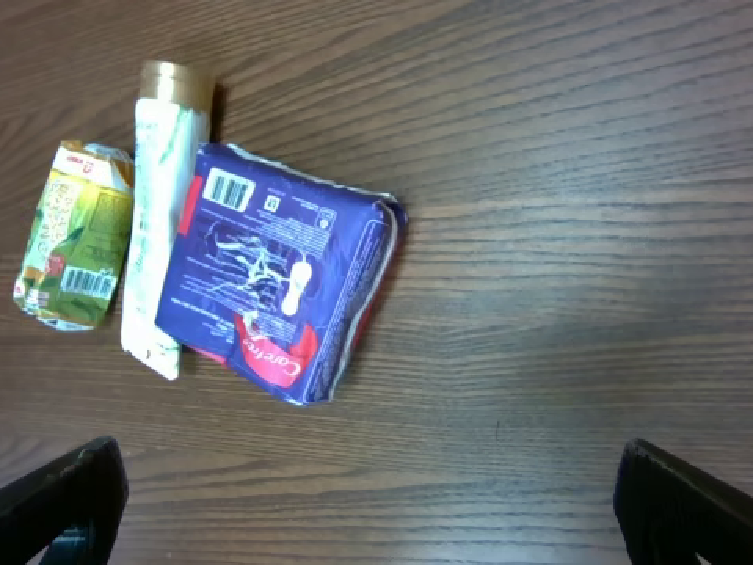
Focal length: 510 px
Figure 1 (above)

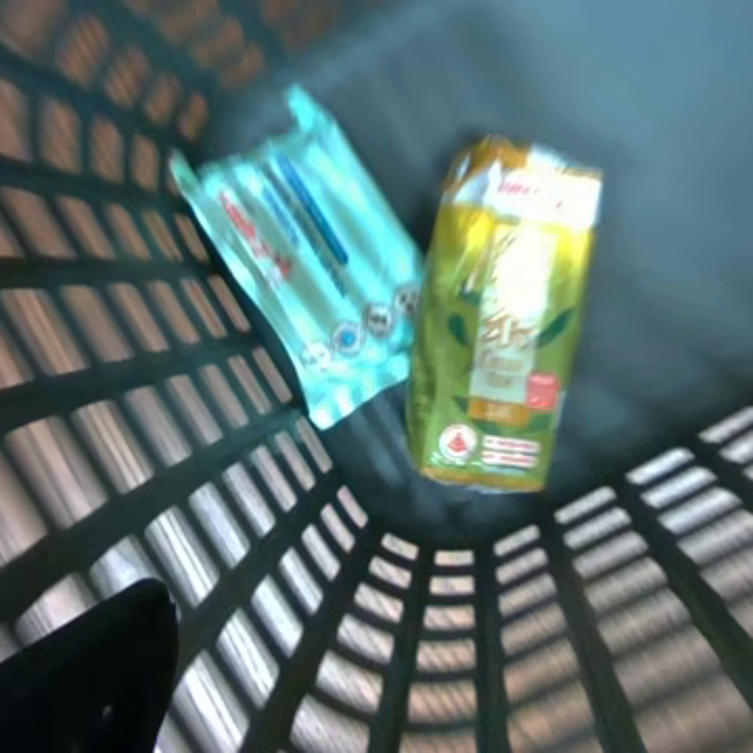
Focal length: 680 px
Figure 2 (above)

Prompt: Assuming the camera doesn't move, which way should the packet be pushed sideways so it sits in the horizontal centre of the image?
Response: Left.

